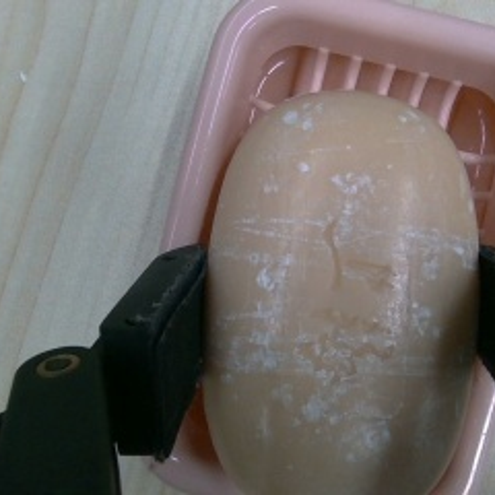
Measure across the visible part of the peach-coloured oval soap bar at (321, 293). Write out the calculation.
Physical size ≈ 5.1 cm
Edges: (207, 293), (475, 293)
Apparent size = 475 - 207 = 268 px
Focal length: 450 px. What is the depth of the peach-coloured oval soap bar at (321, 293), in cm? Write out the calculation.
Distance from the camera = focal length · physical size / apparent size = 450 · 5.1 / 268 = 8.6 cm
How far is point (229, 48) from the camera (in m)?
0.112
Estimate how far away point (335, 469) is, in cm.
7.6
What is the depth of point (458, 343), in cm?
8.3
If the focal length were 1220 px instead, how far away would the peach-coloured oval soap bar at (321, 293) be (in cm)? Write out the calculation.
Distance from the camera = focal length · physical size / apparent size = 1220 · 5.1 / 268 = 23.2 cm
